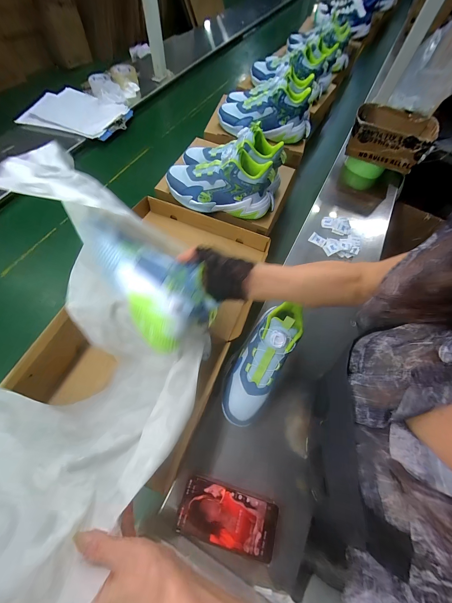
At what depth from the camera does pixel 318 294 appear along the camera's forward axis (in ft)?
1.154

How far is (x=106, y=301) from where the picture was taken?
40.9cm

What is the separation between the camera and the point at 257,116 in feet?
2.252

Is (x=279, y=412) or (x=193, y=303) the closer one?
(x=193, y=303)

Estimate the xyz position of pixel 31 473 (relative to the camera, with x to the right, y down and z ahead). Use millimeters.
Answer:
(-201, 177, 238)

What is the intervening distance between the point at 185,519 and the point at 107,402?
0.762ft

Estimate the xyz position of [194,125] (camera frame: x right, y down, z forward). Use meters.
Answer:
(-0.129, -0.728, 0.954)

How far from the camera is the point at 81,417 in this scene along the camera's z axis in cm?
39.1

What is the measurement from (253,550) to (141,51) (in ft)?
7.058

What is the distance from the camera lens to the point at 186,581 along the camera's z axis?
0.231 m

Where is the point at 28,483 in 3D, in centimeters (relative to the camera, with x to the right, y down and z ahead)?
(-19.5, 17.9, 22.7)

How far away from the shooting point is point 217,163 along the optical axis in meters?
0.520

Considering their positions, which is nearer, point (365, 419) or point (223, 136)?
point (365, 419)

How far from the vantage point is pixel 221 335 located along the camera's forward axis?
17.08 inches

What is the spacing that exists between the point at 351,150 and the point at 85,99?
3.516ft

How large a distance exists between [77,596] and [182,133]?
49.43 inches

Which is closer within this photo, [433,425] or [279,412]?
[433,425]

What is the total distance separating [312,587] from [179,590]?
38.5 cm

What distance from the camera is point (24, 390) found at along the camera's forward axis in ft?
1.337

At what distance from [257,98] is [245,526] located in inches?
40.33

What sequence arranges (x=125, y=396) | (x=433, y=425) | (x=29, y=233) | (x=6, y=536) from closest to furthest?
(x=433, y=425)
(x=6, y=536)
(x=125, y=396)
(x=29, y=233)

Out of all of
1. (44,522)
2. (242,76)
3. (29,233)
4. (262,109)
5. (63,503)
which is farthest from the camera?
(242,76)

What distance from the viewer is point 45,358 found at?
44.6 centimetres
